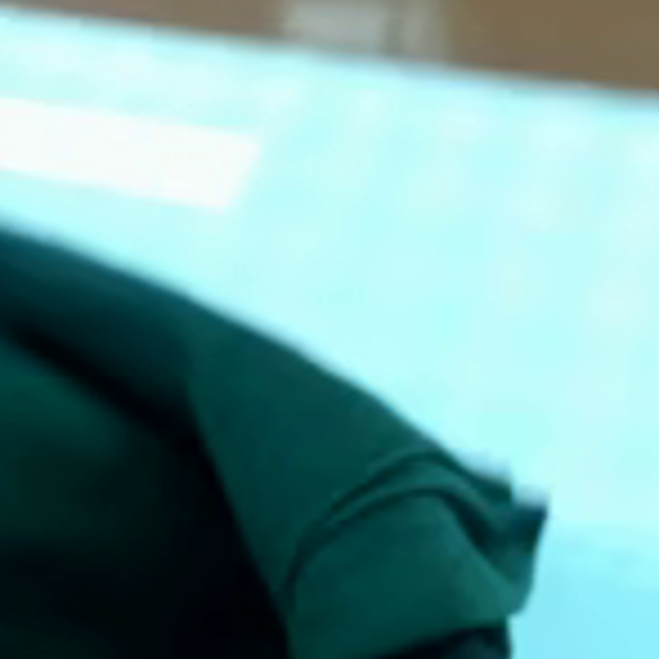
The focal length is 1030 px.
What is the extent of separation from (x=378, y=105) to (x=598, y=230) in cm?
21.6

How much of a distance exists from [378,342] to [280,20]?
0.333 metres

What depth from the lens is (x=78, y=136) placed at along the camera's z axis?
89.3 centimetres

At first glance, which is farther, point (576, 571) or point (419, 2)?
point (419, 2)

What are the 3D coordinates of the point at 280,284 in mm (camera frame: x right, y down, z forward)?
(-37, -34, 779)

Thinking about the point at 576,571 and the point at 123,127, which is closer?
the point at 576,571

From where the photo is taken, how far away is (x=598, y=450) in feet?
2.207

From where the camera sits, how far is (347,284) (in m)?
0.771

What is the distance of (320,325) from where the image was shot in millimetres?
755

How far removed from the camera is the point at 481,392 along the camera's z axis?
0.708 m

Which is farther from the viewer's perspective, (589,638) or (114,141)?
(114,141)

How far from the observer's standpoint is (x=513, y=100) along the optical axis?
83.9 centimetres

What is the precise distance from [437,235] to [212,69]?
273 millimetres

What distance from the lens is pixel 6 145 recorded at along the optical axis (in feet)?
2.944

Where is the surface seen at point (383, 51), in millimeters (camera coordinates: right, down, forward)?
(45, -233, 869)

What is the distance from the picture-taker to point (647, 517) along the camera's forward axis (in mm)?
643

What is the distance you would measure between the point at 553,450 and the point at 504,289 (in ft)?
0.440

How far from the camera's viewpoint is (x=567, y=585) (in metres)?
0.626

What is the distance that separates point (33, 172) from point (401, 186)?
12.45 inches

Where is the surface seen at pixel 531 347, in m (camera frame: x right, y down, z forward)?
(0.141, 0.013, 0.722)

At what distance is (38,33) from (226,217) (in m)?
0.304
